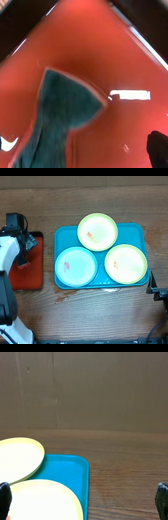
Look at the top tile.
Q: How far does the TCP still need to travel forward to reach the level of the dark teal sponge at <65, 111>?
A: 3.6 centimeters
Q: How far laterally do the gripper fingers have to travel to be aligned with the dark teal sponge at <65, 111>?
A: Left: 0.8 centimeters
